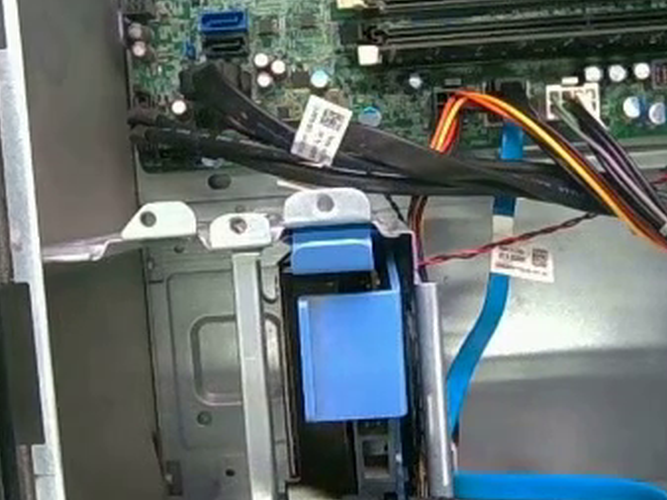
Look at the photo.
Input: Which one is more in the foreground, the disk located at column 349, row 360 or the metal drive cage located at column 210, row 338?
a. the metal drive cage
b. the disk
Output: b
Input: Say the depth of the spot at column 424, row 105.
a. 574 mm
b. 294 mm
Output: b
Input: Hey, which is nearer the camera, the spot at column 648, row 287 or the spot at column 329, row 325?
a. the spot at column 648, row 287
b. the spot at column 329, row 325
Output: b
Input: Find the distance between the disk located at column 349, row 360 and the metal drive cage located at column 210, row 338.
a. 239 mm
b. 170 mm
Output: b
